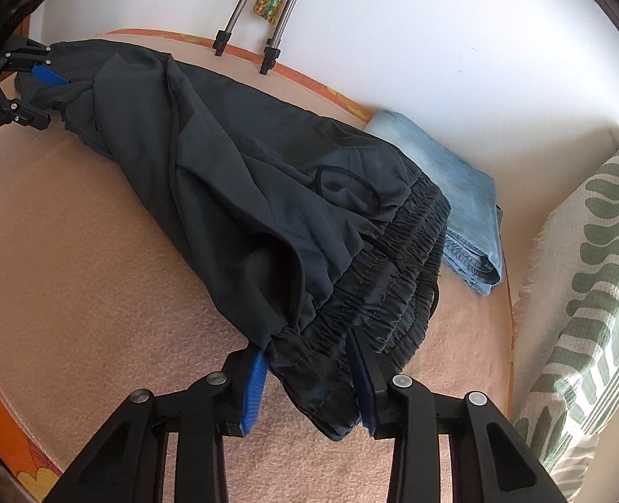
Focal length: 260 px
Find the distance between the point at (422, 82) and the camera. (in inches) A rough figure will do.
14
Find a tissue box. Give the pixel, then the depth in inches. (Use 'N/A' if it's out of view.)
N/A
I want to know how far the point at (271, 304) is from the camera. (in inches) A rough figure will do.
4
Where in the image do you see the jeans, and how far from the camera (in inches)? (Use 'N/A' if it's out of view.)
(459, 181), 14 inches
